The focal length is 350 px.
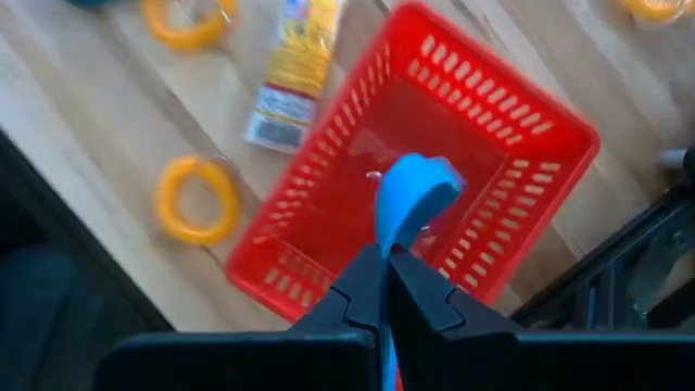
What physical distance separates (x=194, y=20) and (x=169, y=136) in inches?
2.81

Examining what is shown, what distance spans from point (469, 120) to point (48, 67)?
10.02 inches

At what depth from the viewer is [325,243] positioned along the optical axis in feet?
0.711

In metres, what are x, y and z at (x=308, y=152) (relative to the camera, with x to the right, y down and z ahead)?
(-0.021, -0.020, 0.162)

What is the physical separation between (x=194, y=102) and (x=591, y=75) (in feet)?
0.794

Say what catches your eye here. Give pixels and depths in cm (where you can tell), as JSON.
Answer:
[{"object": "red mesh basket", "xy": [477, 141]}, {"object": "yellow ring", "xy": [196, 201]}, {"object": "yellow packet", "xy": [290, 75], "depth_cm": 19.3}, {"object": "blue rubber band", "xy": [411, 196]}]

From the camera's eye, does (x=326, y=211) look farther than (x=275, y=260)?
Yes

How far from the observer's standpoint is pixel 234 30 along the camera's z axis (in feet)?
0.688

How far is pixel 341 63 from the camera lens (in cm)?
21.1

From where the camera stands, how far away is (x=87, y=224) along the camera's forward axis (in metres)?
0.216

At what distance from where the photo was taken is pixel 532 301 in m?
0.221

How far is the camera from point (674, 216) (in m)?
0.200

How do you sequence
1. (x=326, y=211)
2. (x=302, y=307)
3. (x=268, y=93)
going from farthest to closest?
(x=326, y=211) > (x=268, y=93) > (x=302, y=307)

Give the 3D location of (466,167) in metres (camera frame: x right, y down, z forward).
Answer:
(0.068, -0.017, 0.214)

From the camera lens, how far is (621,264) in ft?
0.651

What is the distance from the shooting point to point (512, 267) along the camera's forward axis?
0.531ft

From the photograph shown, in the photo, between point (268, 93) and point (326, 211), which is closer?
point (268, 93)
